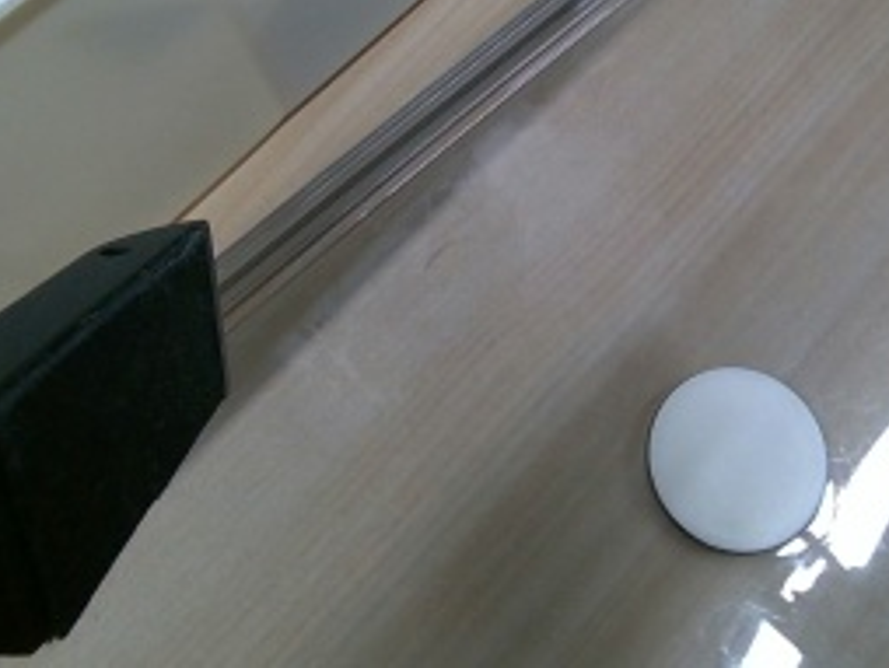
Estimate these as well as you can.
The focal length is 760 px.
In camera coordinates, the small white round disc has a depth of 5.9 inches.
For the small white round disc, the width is 1.4 inches.
